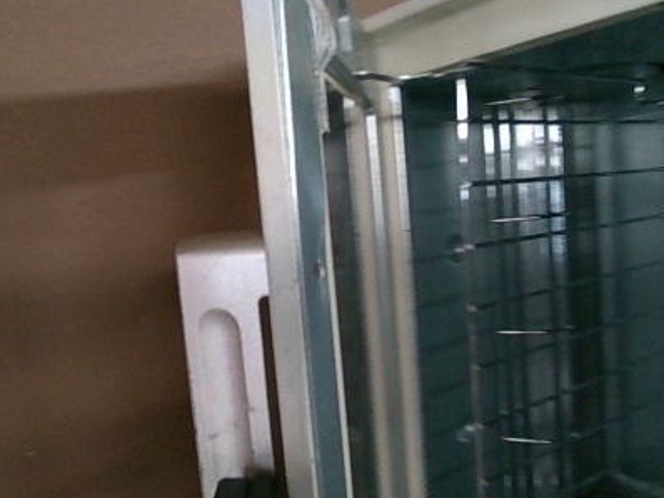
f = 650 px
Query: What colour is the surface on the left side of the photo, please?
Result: Brown
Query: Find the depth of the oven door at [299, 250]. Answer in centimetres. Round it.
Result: 14cm
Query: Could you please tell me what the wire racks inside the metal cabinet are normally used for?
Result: Supporting items or trays
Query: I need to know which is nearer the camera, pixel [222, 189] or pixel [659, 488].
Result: Pixel [222, 189]
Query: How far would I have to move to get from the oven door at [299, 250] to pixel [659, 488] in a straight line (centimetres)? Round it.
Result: 37cm
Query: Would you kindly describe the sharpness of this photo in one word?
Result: Blurry
